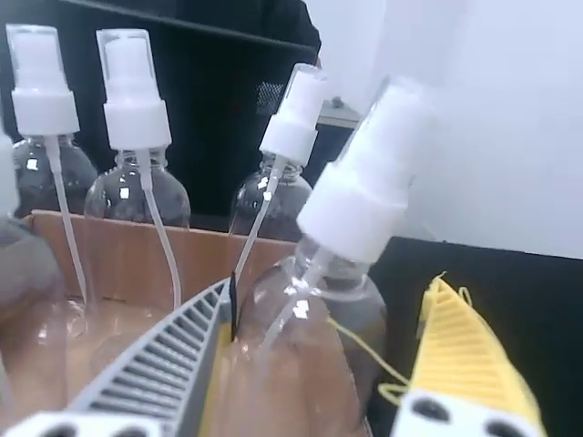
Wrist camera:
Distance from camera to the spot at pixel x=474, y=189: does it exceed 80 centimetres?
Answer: yes
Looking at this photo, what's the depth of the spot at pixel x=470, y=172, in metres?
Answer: Close to 1.212 metres.
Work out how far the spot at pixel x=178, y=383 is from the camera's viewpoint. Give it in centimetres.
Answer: About 8.6 centimetres.
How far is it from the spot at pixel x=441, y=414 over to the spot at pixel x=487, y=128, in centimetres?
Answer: They're about 120.8 centimetres apart.
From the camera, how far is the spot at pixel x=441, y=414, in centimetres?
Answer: Maybe 7.4 centimetres.
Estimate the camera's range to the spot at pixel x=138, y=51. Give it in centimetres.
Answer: Somewhere near 17.1 centimetres.
